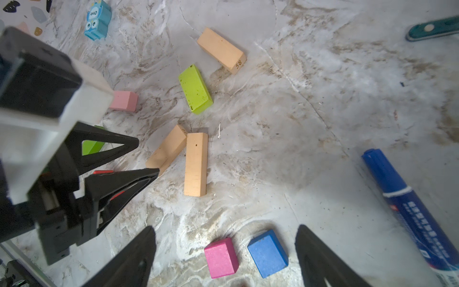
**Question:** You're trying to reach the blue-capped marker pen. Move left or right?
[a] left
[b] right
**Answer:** b

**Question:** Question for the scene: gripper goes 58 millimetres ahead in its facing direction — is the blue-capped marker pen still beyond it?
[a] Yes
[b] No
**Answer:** b

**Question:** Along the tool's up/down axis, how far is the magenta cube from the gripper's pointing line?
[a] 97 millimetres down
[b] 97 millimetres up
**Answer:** a

